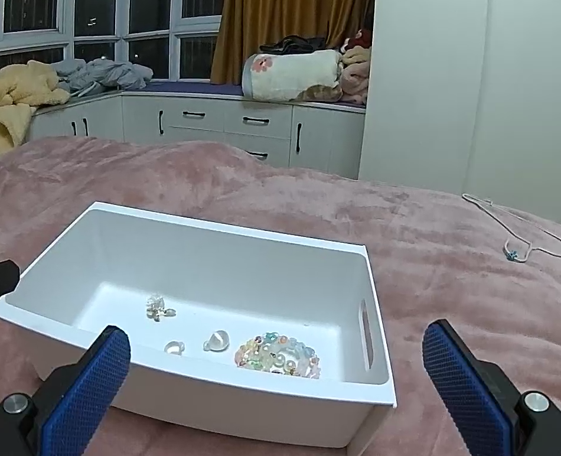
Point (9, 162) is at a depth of 31.5 in.
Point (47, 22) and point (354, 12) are 79.5 in apart.
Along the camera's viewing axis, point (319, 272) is 14.0 in out.
